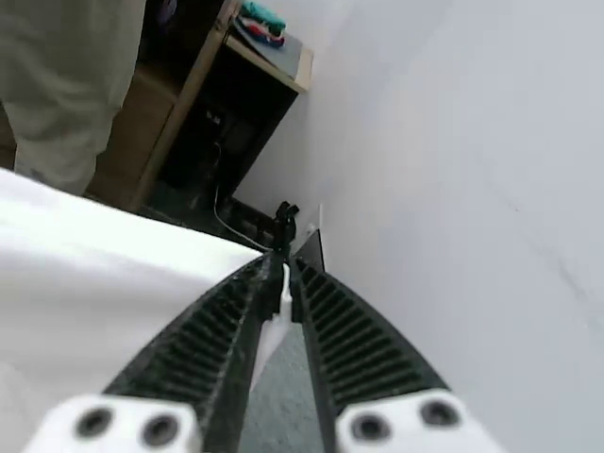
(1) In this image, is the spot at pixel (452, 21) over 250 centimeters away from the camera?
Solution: No.
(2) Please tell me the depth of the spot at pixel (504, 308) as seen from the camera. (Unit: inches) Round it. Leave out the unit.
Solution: 25
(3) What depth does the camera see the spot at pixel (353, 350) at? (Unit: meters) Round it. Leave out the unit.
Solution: 0.10
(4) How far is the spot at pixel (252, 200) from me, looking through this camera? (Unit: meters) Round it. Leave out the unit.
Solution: 1.62
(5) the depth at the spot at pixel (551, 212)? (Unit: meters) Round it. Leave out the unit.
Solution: 0.61
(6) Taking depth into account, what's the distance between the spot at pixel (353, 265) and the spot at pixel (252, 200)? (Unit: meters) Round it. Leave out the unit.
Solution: 0.64
